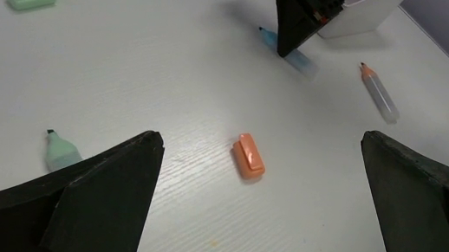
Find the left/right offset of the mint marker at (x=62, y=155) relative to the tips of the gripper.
0.169 metres left.
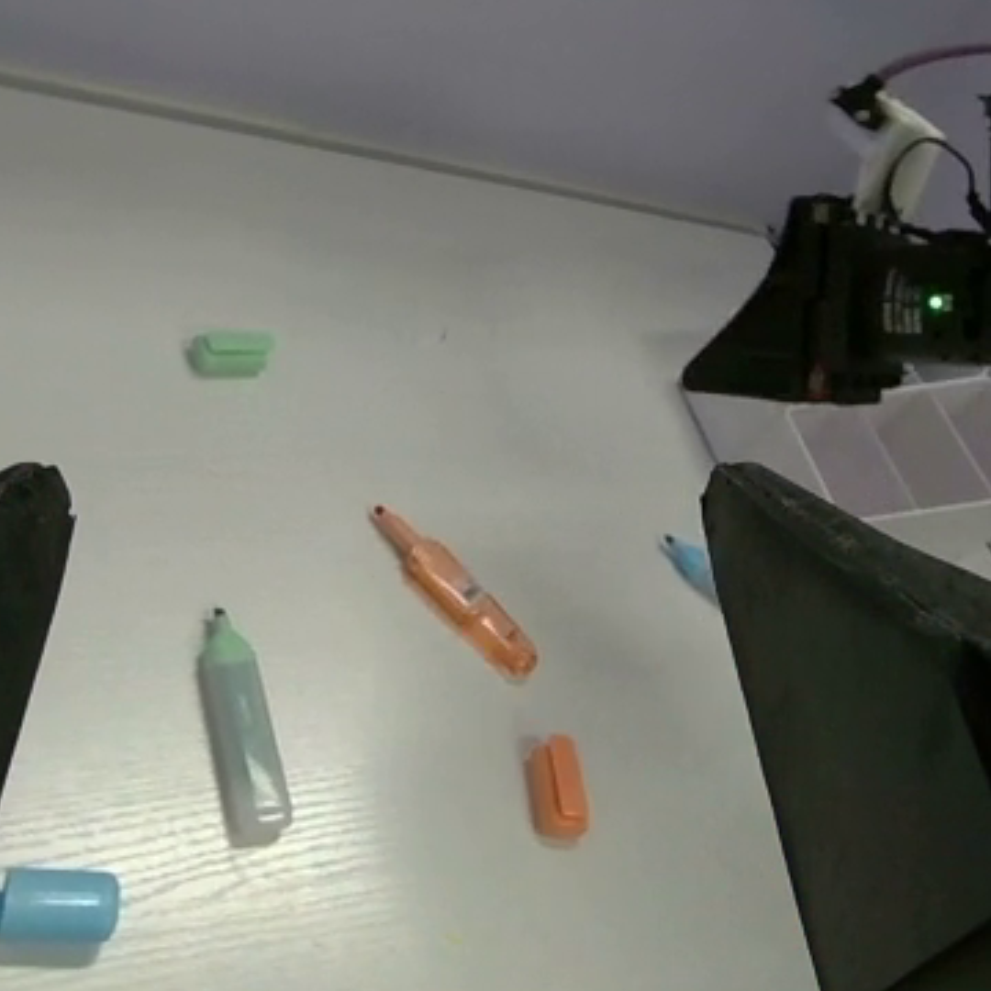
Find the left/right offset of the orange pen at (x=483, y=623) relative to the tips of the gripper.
0.036 metres right.
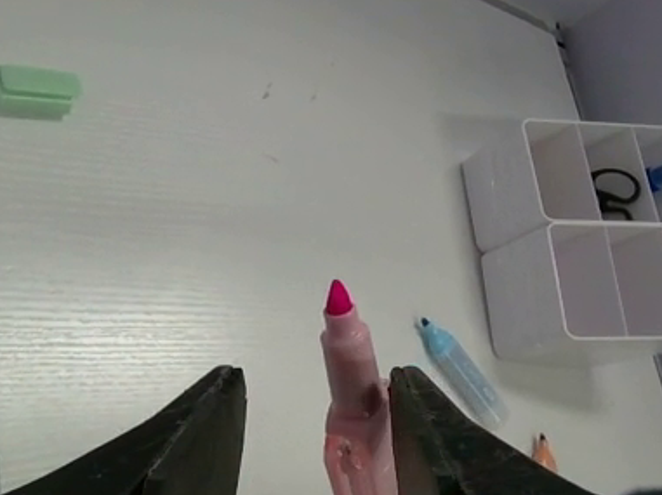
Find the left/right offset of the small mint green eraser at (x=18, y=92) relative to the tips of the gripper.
0.158 metres left.
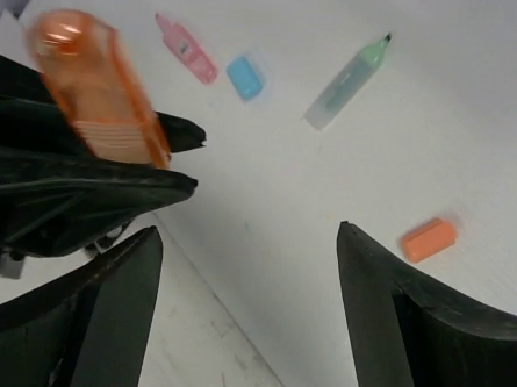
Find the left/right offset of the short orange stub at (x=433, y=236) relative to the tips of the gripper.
0.142 metres right.
